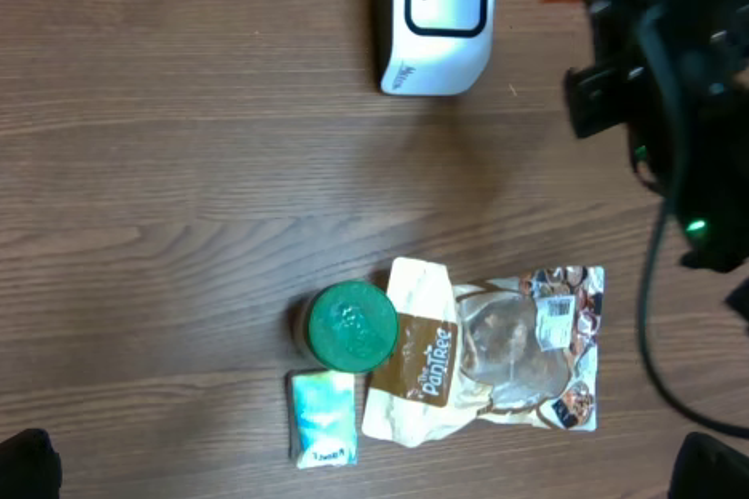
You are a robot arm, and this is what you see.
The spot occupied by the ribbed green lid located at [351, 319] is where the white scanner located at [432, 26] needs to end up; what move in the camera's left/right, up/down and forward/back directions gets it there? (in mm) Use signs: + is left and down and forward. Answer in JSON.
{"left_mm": 68, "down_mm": 236, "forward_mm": -55}
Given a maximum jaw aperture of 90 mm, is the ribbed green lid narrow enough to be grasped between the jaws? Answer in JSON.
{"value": true}
